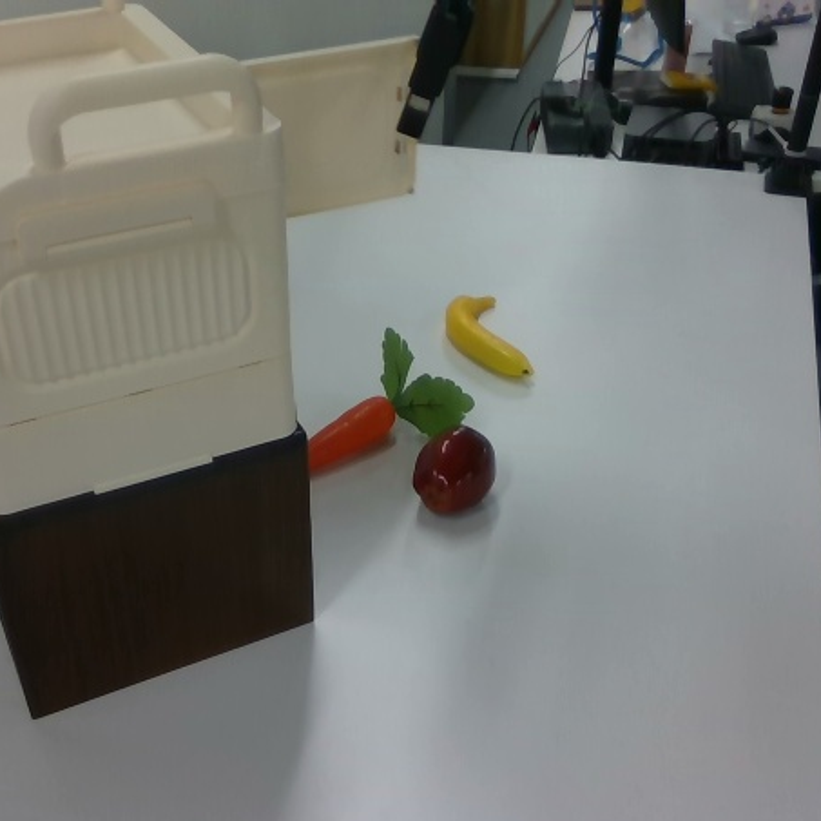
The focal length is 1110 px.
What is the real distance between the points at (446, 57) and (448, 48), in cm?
0.7
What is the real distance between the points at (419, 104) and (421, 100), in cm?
0.6
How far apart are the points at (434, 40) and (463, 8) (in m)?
0.040
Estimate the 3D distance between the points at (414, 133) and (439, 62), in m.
0.073
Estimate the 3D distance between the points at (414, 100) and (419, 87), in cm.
2.4
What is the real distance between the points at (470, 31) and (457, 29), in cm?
4.9
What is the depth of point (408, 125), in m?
0.914
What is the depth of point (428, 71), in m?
0.984
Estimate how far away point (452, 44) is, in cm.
85.5
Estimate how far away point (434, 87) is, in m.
0.874
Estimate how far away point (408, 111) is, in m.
0.906
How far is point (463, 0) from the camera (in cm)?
86.5
